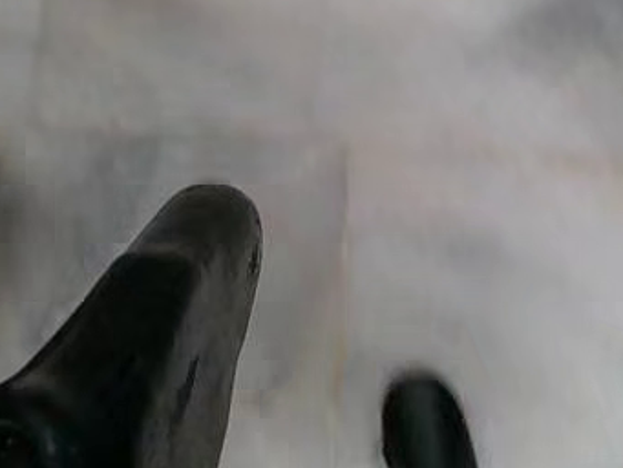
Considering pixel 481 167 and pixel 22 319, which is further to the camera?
pixel 22 319

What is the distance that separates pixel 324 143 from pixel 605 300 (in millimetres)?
270

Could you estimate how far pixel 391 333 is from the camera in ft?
2.054

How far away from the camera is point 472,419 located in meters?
0.611

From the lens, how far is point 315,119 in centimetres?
65.3

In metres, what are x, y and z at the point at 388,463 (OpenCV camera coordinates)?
(0.064, 0.185, 0.619)

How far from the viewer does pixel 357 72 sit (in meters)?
0.643

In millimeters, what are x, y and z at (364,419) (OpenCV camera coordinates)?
(45, 153, 631)

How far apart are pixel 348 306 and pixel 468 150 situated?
0.167 m

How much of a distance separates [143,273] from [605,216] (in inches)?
22.60

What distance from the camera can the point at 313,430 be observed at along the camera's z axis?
0.643 metres

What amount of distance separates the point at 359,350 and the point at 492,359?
4.35 inches

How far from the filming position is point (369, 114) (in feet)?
2.102

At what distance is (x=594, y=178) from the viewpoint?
0.591 metres

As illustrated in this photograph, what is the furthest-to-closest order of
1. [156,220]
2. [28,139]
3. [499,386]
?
[28,139] > [499,386] > [156,220]

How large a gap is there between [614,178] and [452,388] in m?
0.218

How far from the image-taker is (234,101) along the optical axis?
67.1 cm

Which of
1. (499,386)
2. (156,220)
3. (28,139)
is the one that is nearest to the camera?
(156,220)

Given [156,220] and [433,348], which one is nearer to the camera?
[156,220]

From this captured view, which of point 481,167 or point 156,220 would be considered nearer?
point 156,220

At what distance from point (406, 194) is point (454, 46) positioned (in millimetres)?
136

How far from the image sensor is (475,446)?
24.10 inches

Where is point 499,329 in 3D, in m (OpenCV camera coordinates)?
(0.155, 0.078, 0.605)
